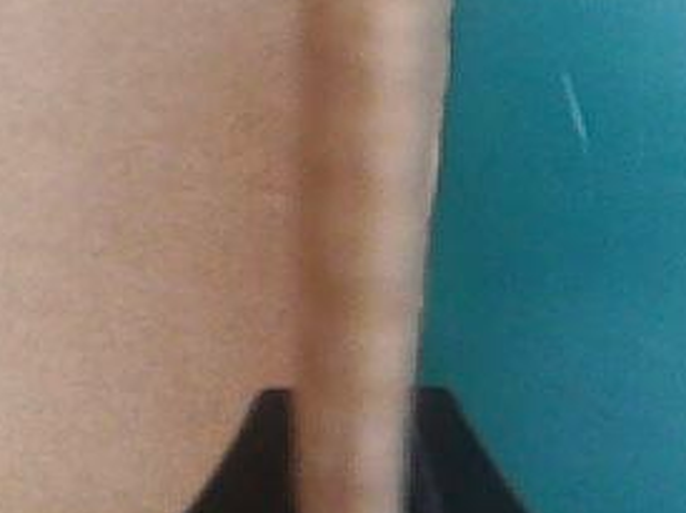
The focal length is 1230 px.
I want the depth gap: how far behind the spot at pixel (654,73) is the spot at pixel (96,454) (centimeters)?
About 3.0 centimetres

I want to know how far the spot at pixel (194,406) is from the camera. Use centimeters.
About 16.7 centimetres

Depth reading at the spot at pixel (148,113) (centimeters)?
About 15.3 centimetres

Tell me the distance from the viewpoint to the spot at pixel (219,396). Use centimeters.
About 16.6 centimetres

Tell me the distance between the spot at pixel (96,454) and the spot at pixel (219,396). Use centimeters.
About 2.0 centimetres

